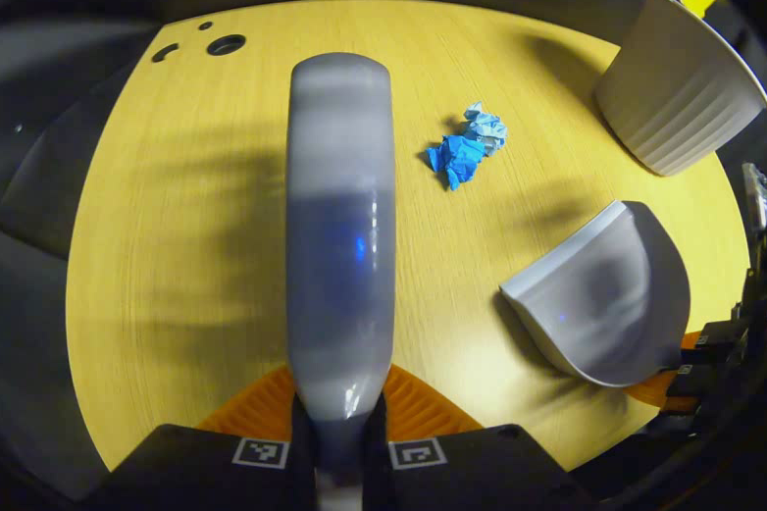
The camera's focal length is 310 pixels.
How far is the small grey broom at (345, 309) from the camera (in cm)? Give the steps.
True span ≈ 3.7 cm
Edge pixels: (286, 309), (393, 309)
Apparent span = 393 - 286 = 107 px
Distance from the camera = focal length * true span / apparent span = 310 * 3.7 / 107 = 10.7 cm
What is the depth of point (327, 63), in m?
0.111
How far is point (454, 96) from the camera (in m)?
0.295
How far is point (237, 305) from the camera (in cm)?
21.4
